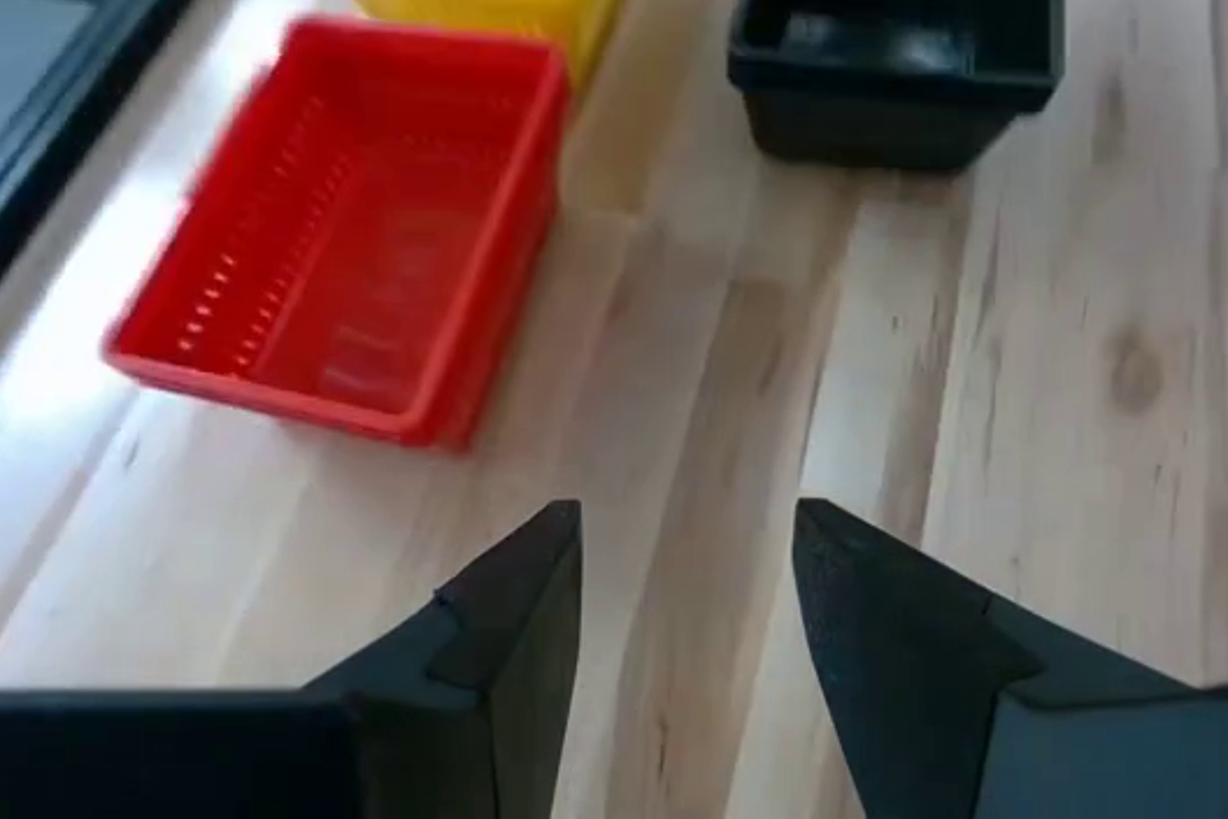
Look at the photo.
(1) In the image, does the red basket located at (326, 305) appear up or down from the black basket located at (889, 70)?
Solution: down
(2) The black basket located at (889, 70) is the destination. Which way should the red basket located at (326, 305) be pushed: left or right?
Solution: right
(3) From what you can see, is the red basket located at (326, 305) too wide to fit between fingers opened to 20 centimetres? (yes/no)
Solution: No
